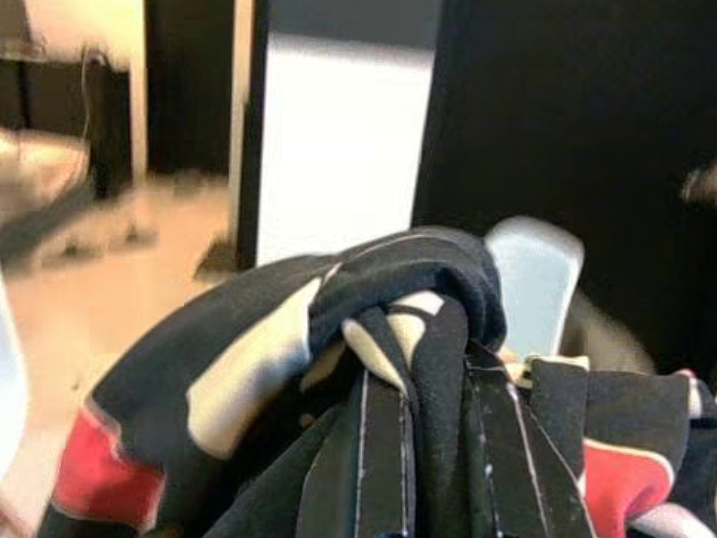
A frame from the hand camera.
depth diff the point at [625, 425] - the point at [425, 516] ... 1.5 inches
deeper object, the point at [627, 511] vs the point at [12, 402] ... the point at [12, 402]
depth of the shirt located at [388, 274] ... 4.0 inches
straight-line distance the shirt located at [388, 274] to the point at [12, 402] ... 36.2 inches
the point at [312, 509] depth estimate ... 2.9 inches
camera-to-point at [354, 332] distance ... 3.7 inches
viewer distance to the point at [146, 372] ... 4.5 inches
